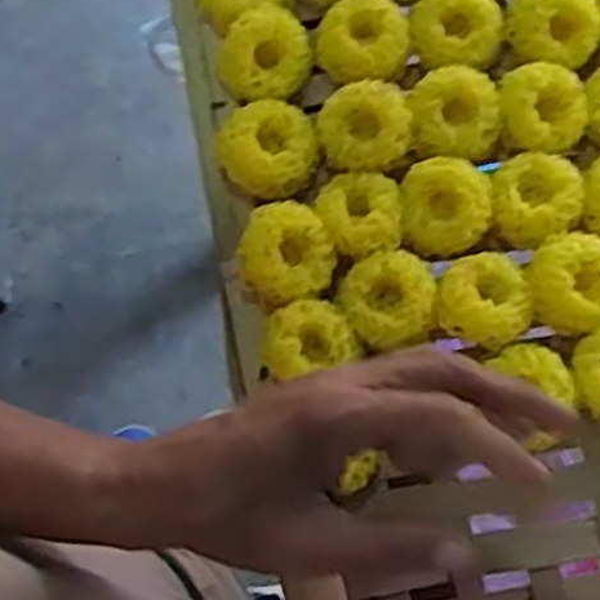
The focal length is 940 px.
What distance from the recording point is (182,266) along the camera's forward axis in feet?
4.75

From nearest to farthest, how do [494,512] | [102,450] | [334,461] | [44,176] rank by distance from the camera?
[334,461] → [102,450] → [494,512] → [44,176]

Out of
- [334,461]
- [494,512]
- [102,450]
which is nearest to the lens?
[334,461]

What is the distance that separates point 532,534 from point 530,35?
26.8 cm

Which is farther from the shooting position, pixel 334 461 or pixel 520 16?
pixel 520 16

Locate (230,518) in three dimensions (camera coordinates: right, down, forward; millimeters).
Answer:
(-25, 79, 341)

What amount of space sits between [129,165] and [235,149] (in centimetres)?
98.3

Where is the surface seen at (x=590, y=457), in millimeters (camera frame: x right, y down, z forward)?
(150, 82, 480)

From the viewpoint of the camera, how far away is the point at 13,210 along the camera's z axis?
1419 mm

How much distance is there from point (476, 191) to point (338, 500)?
0.21m

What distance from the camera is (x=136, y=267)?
4.738 ft

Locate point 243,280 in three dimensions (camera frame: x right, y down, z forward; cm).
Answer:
(-3.0, -1.0, 49.7)

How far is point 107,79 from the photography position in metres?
1.47

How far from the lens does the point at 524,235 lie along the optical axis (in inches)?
19.44

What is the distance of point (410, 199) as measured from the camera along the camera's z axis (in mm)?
493

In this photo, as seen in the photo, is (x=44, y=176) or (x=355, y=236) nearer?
(x=355, y=236)

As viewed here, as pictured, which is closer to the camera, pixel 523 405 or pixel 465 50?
pixel 523 405

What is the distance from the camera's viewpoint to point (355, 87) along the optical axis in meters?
0.50

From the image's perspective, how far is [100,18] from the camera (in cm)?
149.9

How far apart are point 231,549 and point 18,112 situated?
123.6 centimetres

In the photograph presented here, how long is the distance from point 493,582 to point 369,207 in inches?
7.97

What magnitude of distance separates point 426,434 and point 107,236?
3.783ft

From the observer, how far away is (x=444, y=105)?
1.659ft
